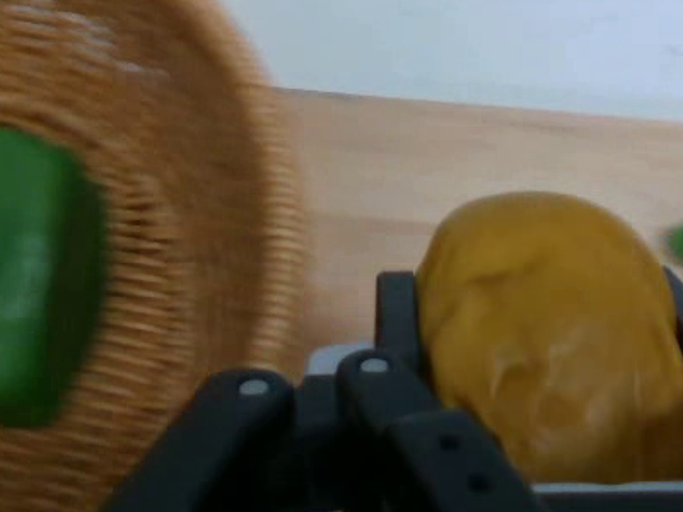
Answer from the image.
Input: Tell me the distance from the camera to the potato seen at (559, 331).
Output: Close to 15.4 centimeters.
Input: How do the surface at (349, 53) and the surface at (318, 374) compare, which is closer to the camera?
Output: the surface at (318, 374)
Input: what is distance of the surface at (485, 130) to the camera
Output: The camera is 36.2 centimeters from the surface at (485, 130).
